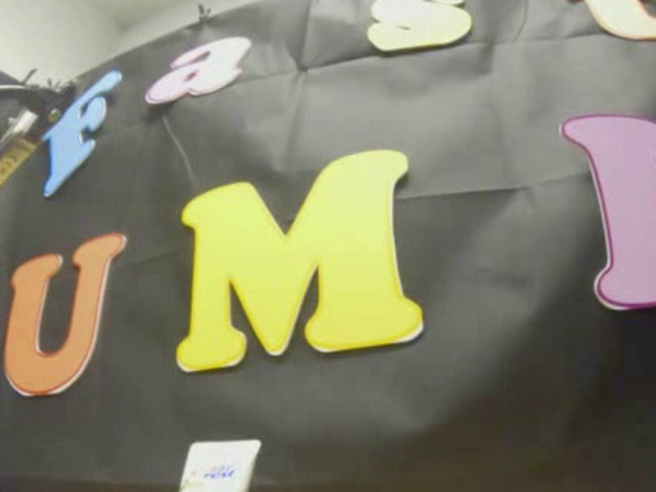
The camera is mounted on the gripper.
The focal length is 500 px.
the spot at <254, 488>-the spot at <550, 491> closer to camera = the spot at <550, 491>
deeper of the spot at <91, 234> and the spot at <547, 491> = the spot at <91, 234>
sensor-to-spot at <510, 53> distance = 0.776 metres
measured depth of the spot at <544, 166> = 0.611 metres
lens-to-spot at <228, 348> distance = 0.649 metres
